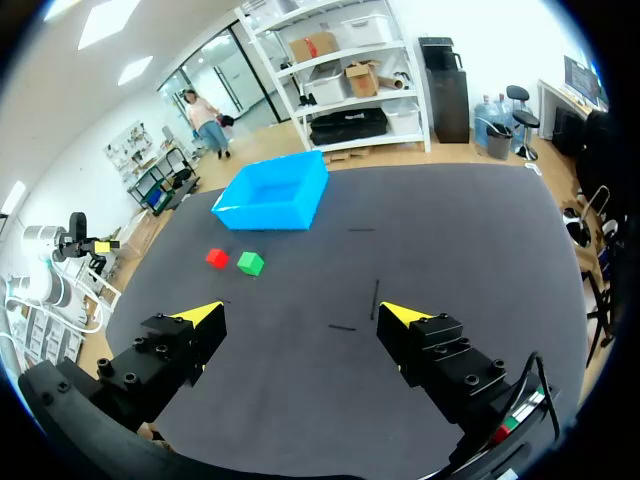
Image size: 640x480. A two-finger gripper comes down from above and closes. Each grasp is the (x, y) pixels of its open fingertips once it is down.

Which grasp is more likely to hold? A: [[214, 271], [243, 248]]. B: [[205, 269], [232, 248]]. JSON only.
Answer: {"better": "B", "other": "slips"}

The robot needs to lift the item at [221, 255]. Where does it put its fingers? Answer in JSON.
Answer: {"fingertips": [[209, 267], [230, 256]]}

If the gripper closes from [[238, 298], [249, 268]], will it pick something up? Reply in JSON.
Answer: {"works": false, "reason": "finger_hits_object"}

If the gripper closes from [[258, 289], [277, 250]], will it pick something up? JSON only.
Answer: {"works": false, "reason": "misses"}

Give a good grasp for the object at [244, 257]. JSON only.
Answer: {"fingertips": [[234, 277], [273, 254]]}

